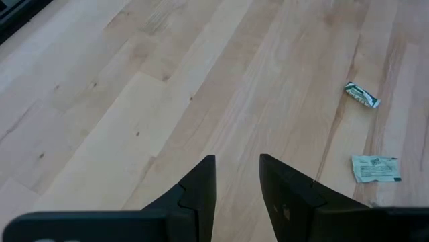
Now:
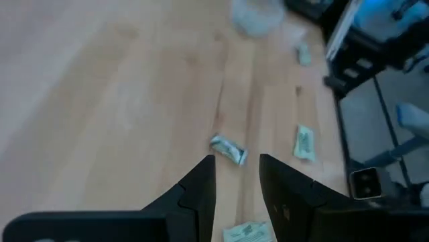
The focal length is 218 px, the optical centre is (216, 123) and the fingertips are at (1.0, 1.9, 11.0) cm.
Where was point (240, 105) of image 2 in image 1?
[376, 60]
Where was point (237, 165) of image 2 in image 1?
[370, 108]
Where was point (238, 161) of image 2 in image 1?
[371, 105]
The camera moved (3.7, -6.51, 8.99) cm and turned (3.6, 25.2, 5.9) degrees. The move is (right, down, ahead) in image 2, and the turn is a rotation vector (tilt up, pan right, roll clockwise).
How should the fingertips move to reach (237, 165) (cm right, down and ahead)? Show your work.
Same point in image 1: (370, 108)
Lens distortion: small
Corrected for the turn = (370, 108) rotated by (-3.6, -25.2, -5.9) degrees = (253, 115)
Disparity in y = 115 - 165 = -50 px
Pixels from centre = 115 - 123 = -8 px
Depth = (focal length * move down - pixels from centre * move ahead) / disparity = (218 * (-6.51) - (-8) * 8.99) / (-50) = (-1419.18 - (-71.92)) / (-50) = -1347.26 / (-50) = 26.9 cm
Right of the camera = (x - centre x) * depth / focal length = (237 - 216) * 26.9 / 218 = 2.6 cm
Down from the camera = (y - centre y) * depth / focal length = (165 - 123) * 26.9 / 218 = 5.2 cm
Offset = (right, down, depth) - fingertips = (2.6, 5.2, 26.9) - (1.0, 1.9, 11.0) = (1.6, 3.3, 15.9) cm
If I closed now, would that point be between the fingertips? no
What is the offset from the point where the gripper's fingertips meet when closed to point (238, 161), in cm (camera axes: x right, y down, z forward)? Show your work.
Same point in image 1: (371, 105)
Lens distortion: small
Corrected for the turn = (371, 105) rotated by (-3.6, -25.2, -5.9) degrees = (254, 112)
Disparity in y = 112 - 161 = -49 px
Pixels from centre = 112 - 123 = -11 px
Depth = (focal length * move down - pixels from centre * move ahead) / disparity = (218 * (-6.51) - (-11) * 8.99) / (-49) = (-1419.18 - (-98.89)) / (-49) = -1320.29 / (-49) = 26.9 cm
Right of the camera = (x - centre x) * depth / focal length = (238 - 216) * 26.9 / 218 = 2.7 cm
Down from the camera = (y - centre y) * depth / focal length = (161 - 123) * 26.9 / 218 = 4.7 cm
Offset = (right, down, depth) - fingertips = (2.7, 4.7, 26.9) - (1.0, 1.9, 11.0) = (1.7, 2.8, 15.9) cm
If I closed now, would that point be between the fingertips? no
